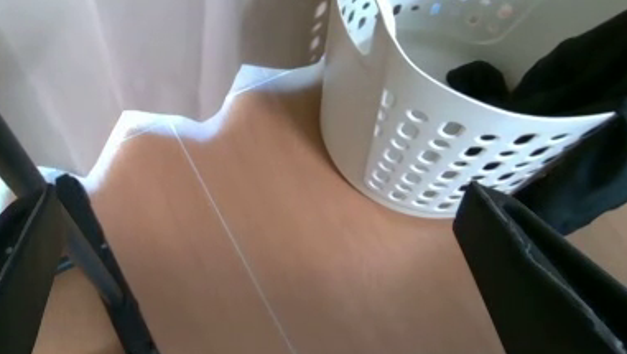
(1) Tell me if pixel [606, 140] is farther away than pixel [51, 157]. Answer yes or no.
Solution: No
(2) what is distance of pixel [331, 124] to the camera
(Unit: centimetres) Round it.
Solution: ~76 centimeters
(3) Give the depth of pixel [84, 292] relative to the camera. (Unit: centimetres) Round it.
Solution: ~69 centimeters
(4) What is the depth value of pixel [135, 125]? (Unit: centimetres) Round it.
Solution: ~81 centimeters
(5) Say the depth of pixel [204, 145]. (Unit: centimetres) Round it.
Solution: ~82 centimeters
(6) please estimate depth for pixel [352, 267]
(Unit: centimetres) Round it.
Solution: ~77 centimeters
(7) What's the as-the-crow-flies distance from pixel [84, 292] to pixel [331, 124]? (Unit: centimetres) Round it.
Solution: ~41 centimeters
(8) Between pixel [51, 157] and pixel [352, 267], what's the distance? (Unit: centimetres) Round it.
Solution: ~44 centimeters
